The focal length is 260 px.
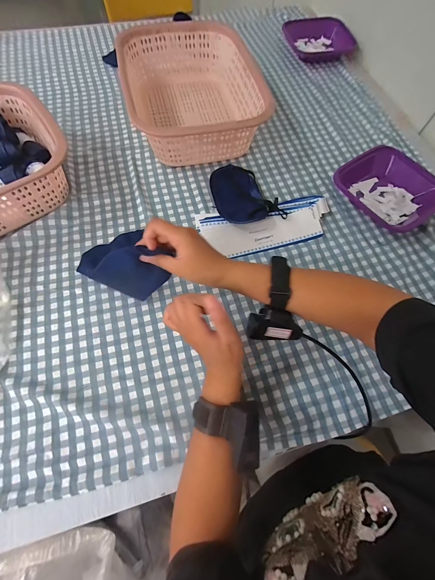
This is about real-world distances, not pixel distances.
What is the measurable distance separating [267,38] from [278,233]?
2.270ft

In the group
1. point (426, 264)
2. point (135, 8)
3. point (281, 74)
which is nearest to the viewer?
point (426, 264)

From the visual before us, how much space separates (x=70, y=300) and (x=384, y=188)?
649 millimetres

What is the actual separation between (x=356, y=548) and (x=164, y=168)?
0.640 metres

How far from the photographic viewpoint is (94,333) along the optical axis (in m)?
0.412

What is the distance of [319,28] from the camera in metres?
0.748

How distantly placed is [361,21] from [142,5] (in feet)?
2.951

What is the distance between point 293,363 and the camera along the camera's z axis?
0.407 m

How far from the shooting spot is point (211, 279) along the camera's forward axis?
1.089 feet

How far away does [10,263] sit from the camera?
1.488ft

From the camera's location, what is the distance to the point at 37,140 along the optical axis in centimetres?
54.1

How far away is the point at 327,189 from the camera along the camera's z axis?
1.809ft

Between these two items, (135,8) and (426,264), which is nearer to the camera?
(426,264)

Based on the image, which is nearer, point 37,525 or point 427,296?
point 37,525

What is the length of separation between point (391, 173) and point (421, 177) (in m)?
0.054

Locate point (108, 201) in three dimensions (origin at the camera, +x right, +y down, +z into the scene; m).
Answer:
(-0.215, -0.174, 0.517)

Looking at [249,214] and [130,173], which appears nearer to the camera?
[249,214]

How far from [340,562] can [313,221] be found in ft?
1.537

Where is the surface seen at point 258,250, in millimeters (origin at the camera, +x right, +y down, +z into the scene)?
(75, -73, 488)

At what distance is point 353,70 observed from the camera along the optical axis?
71.2 cm

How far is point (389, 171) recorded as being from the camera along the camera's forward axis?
1.843ft

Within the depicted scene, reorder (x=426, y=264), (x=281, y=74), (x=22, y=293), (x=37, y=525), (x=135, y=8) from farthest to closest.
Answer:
(x=135, y=8) > (x=281, y=74) > (x=426, y=264) > (x=22, y=293) > (x=37, y=525)

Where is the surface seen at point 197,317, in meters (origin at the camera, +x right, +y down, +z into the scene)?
(-0.022, 0.030, 0.290)
